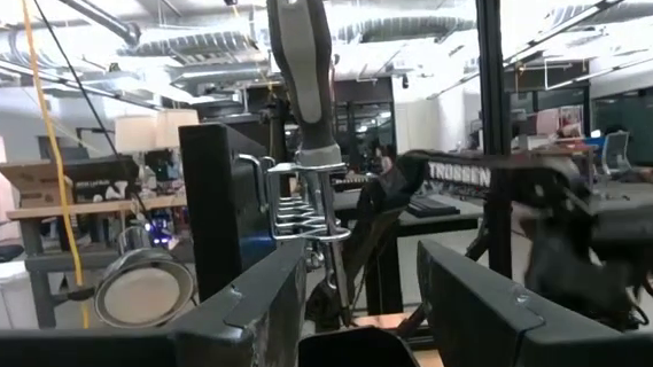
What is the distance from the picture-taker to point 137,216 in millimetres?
2106

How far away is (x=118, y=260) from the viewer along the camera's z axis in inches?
20.74

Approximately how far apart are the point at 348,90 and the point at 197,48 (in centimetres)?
211.3

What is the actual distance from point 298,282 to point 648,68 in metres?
6.648

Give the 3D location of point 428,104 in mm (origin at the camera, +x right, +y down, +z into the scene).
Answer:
(1505, -1154, 5453)

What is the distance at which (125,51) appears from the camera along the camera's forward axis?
15.291 ft

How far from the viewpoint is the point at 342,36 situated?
4562mm

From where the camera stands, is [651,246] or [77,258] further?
[77,258]

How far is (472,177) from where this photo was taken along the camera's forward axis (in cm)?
48.1

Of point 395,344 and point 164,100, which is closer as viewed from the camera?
point 395,344

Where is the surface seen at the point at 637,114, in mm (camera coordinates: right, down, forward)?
(4275, -955, 4973)

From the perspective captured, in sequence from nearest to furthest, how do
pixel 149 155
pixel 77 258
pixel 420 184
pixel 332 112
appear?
pixel 332 112, pixel 420 184, pixel 77 258, pixel 149 155

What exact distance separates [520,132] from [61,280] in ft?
17.406

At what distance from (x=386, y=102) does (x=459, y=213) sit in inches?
171.82

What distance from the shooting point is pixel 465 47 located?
5192mm

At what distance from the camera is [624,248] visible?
0.359m

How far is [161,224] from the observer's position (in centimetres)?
219.3

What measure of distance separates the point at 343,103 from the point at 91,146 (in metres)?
3.278

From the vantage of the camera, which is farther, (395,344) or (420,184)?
(420,184)

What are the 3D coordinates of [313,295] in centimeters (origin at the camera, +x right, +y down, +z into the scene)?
(-2.4, 21.7, 71.6)

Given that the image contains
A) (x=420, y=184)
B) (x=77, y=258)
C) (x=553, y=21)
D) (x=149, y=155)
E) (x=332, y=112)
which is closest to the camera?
(x=332, y=112)

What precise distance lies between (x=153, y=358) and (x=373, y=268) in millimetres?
1379

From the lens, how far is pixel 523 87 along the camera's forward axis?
5391 millimetres
